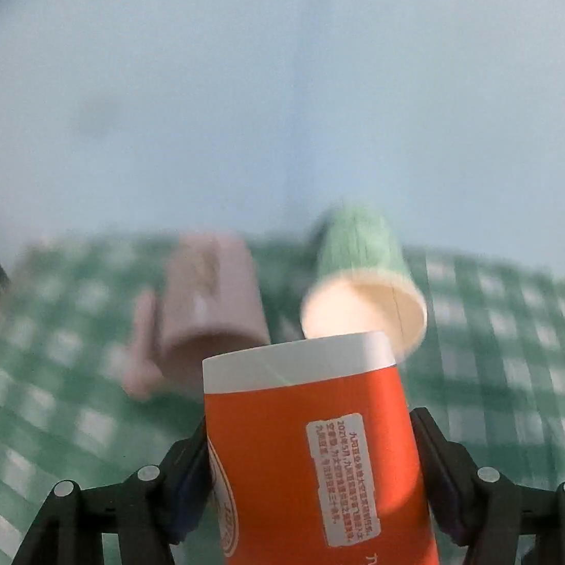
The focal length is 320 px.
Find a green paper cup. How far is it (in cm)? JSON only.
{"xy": [368, 262], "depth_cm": 19.9}
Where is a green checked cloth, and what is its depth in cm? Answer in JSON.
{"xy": [523, 371], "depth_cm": 26.4}
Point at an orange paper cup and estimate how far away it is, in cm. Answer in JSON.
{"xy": [328, 546], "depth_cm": 6.5}
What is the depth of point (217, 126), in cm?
22.2
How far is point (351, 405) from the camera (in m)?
0.08
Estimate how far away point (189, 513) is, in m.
0.07
